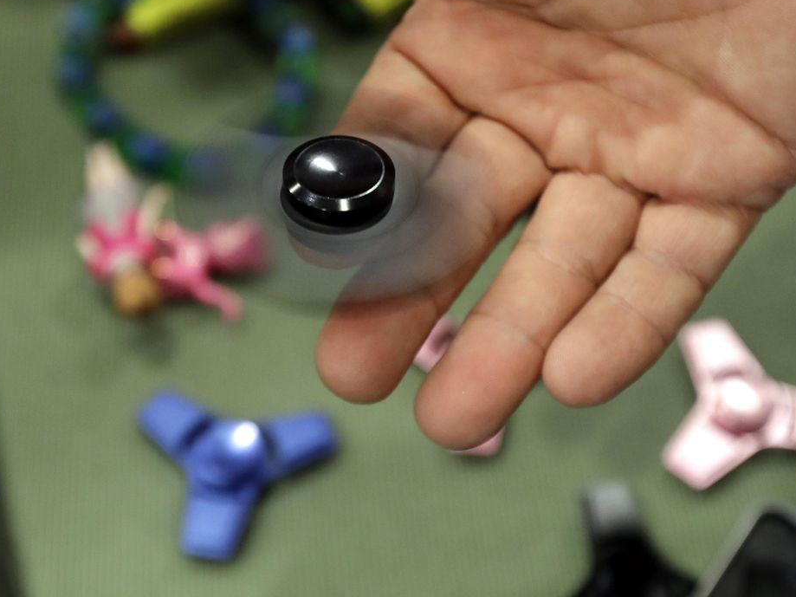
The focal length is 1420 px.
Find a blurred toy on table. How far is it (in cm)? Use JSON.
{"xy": [230, 464], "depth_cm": 37.5}
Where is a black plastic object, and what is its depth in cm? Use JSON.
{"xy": [337, 184], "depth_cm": 29.7}
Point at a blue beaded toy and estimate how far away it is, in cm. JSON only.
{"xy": [114, 4], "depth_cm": 46.9}
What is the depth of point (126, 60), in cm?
47.1
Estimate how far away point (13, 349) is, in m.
0.407
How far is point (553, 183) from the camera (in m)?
0.340
